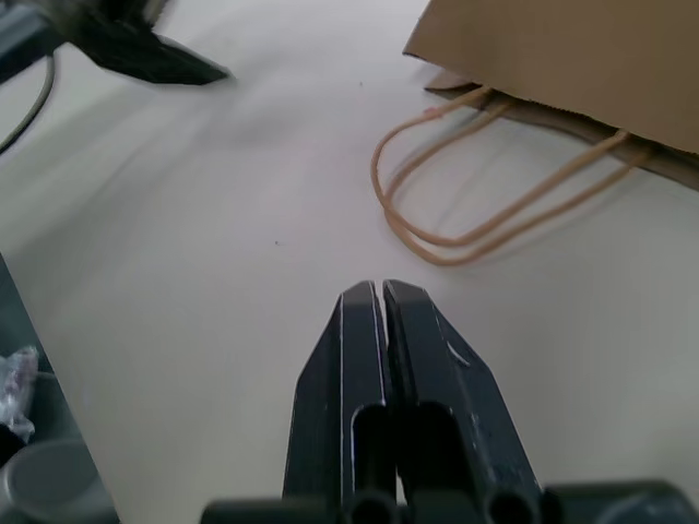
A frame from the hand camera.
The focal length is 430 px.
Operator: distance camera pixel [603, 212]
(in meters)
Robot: Depth: 0.167 meters.
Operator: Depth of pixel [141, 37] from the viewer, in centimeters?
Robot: It's roughly 25.9 centimeters from the lens.
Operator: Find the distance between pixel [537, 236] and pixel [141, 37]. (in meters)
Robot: My estimate is 0.253 meters.
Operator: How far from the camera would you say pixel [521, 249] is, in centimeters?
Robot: Its depth is about 16.7 centimeters.
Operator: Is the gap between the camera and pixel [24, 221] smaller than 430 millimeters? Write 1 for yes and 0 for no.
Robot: 1
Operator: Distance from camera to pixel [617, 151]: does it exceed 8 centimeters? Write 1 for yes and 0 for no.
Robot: 1
